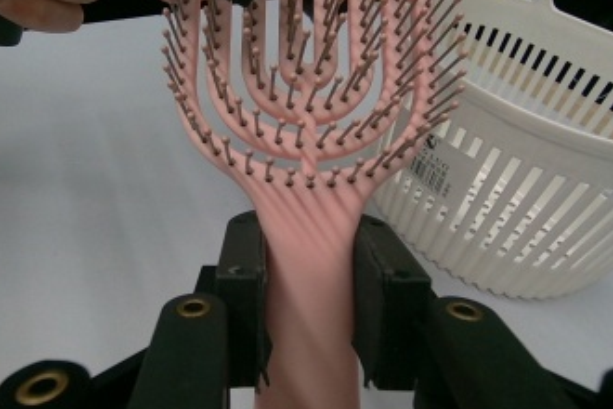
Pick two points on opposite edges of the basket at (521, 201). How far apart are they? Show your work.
Actual size ~ 14.4 cm
Opposite edges: (483, 289), (601, 29)
Apparent size = sqrt((601 - 483)**2 + (289 - 29)**2) = 286 px
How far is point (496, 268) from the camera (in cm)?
19.5
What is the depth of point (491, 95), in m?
0.15
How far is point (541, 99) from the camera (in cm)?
23.5
